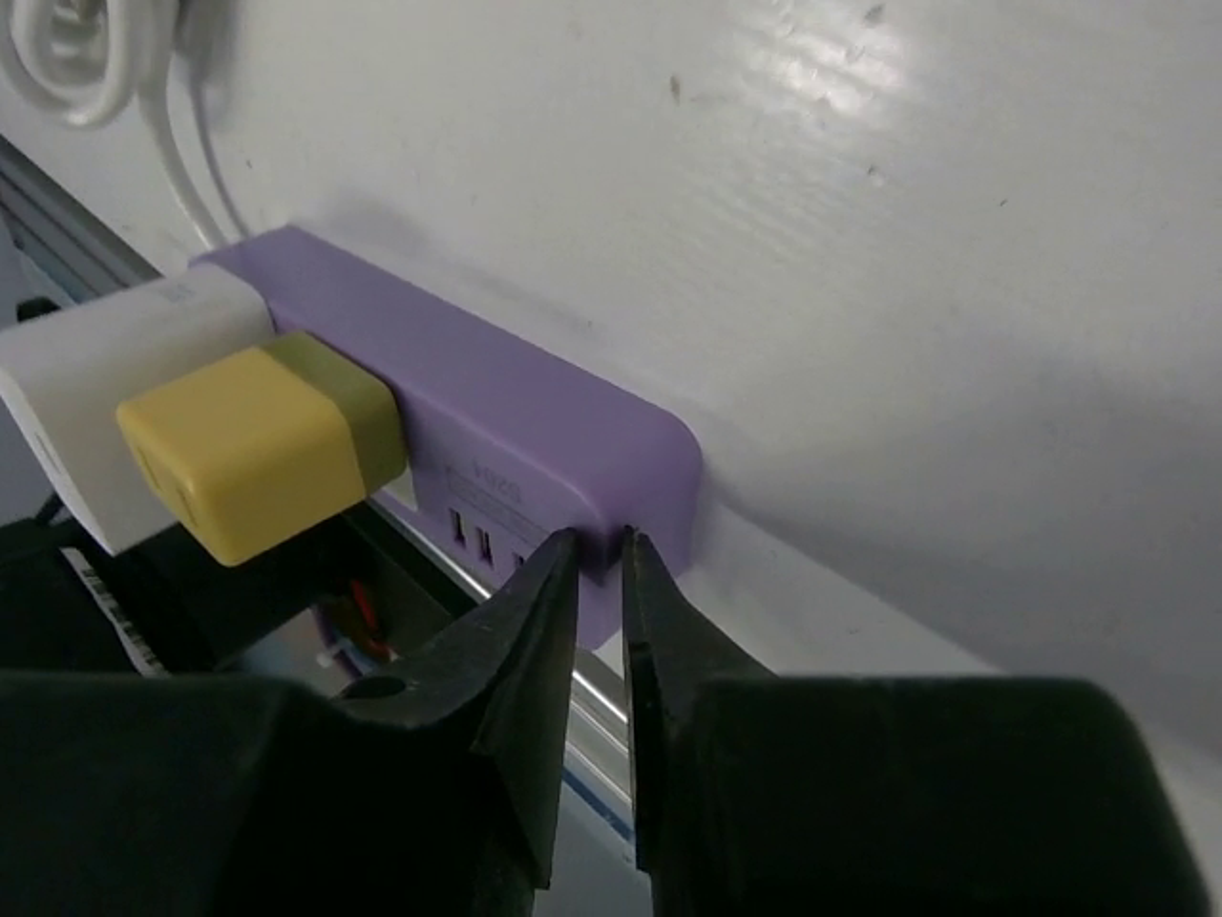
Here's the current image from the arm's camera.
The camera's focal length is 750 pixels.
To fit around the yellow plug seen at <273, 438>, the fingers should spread 5.1 cm.
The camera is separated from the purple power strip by 15.0 cm.
